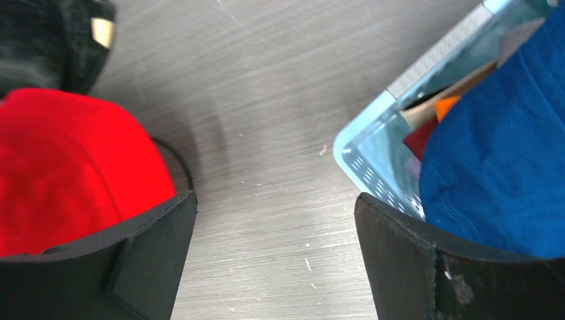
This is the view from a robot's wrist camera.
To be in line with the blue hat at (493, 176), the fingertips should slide 13.7 cm right.
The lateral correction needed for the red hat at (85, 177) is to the left.
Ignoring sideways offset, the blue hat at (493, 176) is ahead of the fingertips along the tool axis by 2.6 cm.
